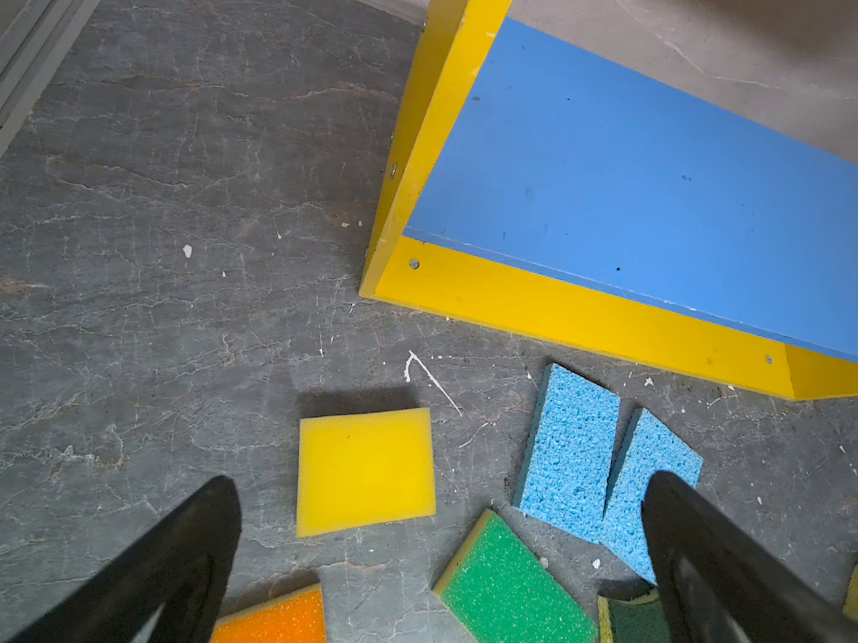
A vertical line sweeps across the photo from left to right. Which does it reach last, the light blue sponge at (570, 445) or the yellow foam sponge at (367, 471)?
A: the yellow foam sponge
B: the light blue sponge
B: the light blue sponge
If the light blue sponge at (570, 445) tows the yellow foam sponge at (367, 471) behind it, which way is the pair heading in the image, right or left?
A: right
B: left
A: right
